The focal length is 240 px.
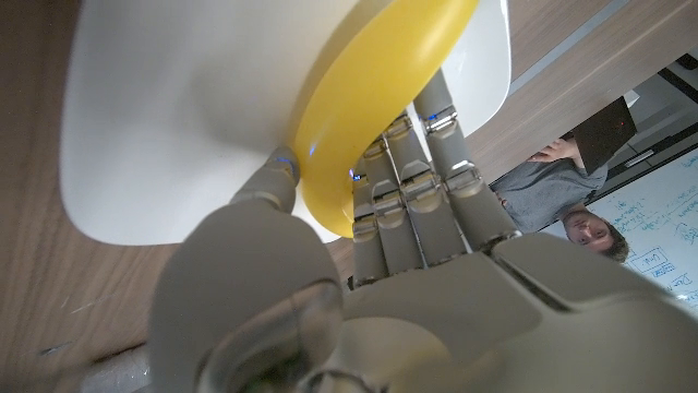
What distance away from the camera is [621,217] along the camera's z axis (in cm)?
145.8

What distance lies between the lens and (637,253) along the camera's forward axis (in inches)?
54.12
